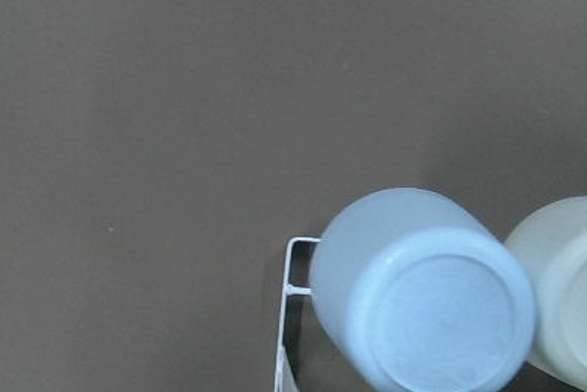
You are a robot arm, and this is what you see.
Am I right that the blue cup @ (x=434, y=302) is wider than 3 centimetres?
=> Yes.
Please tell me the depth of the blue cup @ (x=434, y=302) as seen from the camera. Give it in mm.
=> 236 millimetres from the camera.
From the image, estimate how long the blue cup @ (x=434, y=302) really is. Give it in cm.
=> Best guess, 9.2 centimetres.
